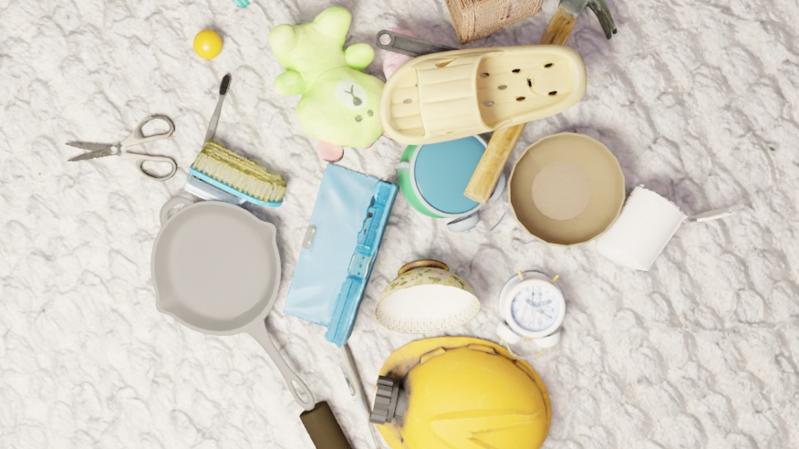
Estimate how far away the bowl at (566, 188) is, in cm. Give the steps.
Edges: (508, 189), (626, 189)
Actual size ≈ 15.9 cm
Size in pixels = 626 - 508 = 118 px
Focal length ≈ 840 px
Distance from the camera = focal length * actual size / size in pixels = 840 * 15.9 / 118 = 113.2 cm
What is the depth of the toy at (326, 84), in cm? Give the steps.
Edges: (277, 25), (338, 161)
Actual size ≈ 19.9 cm
Size in pixels = sqrt((338 - 277)^2 + (161 - 25)^2) = 149 px
Distance from the camera = focal length * actual size / size in pixels = 840 * 19.9 / 149 = 112.2 cm
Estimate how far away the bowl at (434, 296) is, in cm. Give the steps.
Edges: (376, 303), (480, 303)
Actual size ≈ 14.2 cm
Size in pixels = 480 - 376 = 104 px
Distance from the camera = focal length * actual size / size in pixels = 840 * 14.2 / 104 = 114.7 cm
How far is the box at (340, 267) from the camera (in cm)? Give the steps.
Edges: (378, 178), (328, 340)
Actual size ≈ 23.3 cm
Size in pixels = sqrt((378 - 328)^2 + (340 - 178)^2) = 170 px
Distance from the camera = focal length * actual size / size in pixels = 840 * 23.3 / 170 = 115.1 cm
